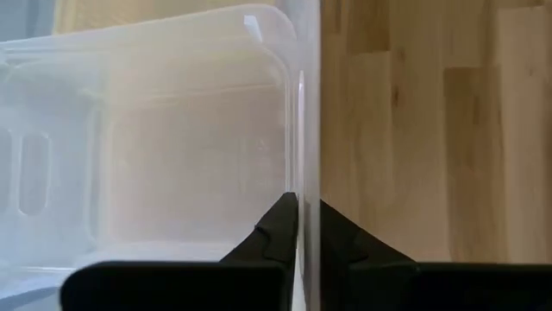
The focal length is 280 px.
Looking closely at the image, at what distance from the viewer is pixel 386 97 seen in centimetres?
25.3

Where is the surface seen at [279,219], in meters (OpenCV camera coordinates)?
(0.000, 0.017, 0.079)

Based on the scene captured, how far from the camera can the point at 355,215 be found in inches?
9.95

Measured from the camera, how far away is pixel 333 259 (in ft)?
0.217

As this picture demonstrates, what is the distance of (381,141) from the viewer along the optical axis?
25.2cm

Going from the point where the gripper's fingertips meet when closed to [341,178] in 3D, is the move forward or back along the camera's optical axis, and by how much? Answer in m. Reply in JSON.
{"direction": "forward", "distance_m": 0.148}

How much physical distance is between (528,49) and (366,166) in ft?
0.544

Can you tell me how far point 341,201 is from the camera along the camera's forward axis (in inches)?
10.08

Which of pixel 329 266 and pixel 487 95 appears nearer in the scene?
pixel 329 266

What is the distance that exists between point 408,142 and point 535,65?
0.393 feet

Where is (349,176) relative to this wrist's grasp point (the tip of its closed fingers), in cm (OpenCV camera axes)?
(5.5, -0.2, 14.6)

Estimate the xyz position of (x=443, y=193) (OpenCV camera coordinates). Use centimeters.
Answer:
(14.3, 3.0, 24.0)

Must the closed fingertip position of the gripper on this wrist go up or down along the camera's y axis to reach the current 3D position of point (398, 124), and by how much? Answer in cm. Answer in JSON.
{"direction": "up", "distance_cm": 4.9}

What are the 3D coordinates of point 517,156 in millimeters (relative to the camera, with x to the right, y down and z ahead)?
(200, -1, 231)

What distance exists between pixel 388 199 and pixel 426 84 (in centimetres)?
10.9

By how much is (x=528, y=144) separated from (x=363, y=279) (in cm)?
26.5

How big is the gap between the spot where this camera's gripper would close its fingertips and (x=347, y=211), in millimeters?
157

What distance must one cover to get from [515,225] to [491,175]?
0.143ft

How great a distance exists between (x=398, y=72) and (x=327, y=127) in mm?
81

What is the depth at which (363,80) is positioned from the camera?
0.258m

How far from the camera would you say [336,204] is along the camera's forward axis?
257mm

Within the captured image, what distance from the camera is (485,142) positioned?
236 mm

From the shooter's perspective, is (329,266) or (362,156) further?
(362,156)

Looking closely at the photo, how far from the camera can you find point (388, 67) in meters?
0.255
